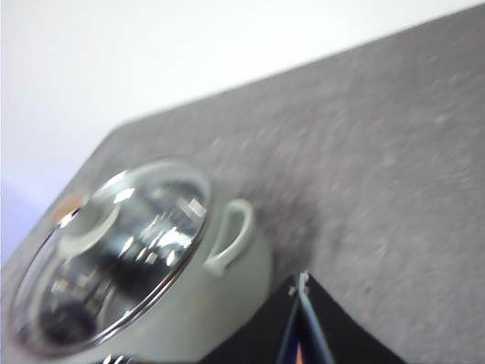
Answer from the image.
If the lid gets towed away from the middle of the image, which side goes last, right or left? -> right
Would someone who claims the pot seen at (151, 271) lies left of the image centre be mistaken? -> no
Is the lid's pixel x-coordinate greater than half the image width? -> no
